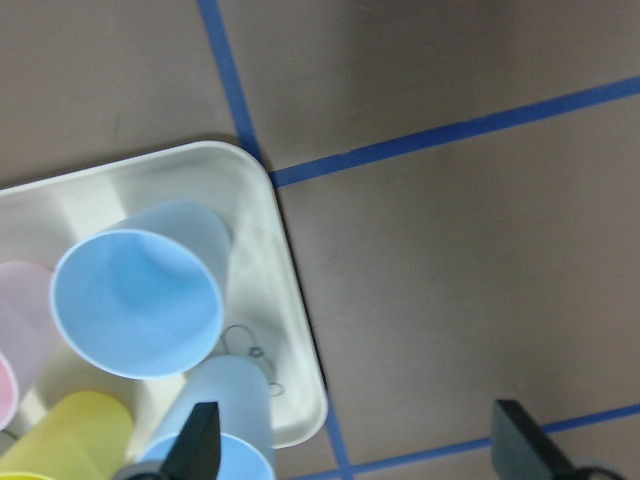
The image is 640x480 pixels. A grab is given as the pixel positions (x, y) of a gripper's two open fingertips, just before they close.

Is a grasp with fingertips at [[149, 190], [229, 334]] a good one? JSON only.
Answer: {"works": true}

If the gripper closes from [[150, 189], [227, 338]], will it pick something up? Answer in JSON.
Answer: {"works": true}

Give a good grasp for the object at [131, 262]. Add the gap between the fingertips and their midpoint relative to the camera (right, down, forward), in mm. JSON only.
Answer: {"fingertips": [[73, 232], [227, 328]], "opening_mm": 90, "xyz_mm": [-87, 22, 236]}

